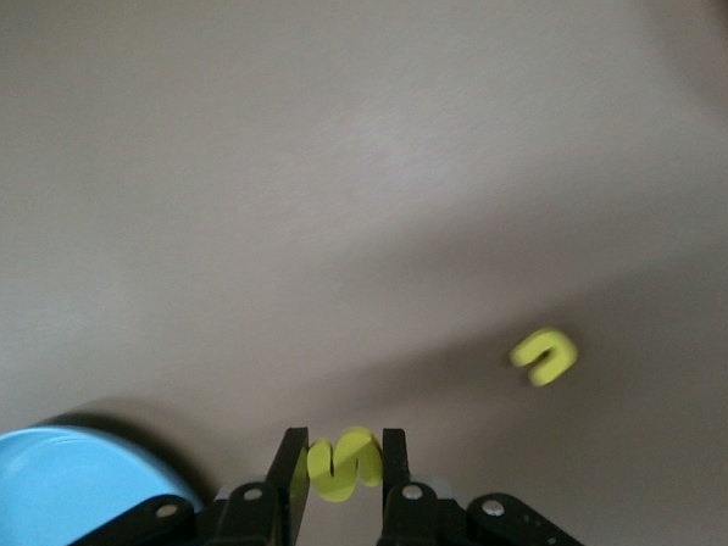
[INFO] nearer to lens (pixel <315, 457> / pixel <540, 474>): pixel <315, 457>
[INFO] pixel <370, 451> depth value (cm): 15.3
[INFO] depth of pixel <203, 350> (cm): 28.1
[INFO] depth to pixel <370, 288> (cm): 25.6
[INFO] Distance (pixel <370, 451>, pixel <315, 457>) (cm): 1.8
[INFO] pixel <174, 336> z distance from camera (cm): 28.3
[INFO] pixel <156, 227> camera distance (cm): 27.4
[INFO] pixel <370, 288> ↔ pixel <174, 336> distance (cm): 12.3
